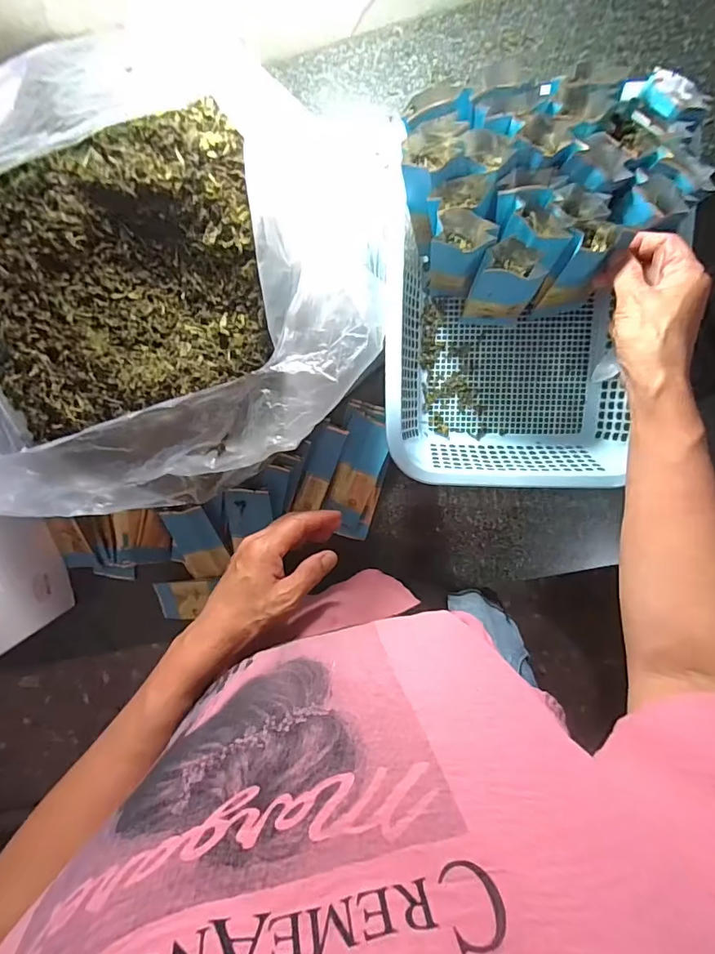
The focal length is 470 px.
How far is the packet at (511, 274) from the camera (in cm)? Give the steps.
Opposite edges: (515, 238), (470, 321)
Actual size ≈ 8.9 cm
Apparent size = √((515 − 470)² + (321 − 238)²) = 94 px
Depth = focal length × actual size ÷ apparent size = 470 × 8.9 ÷ 94 = 44.5 cm
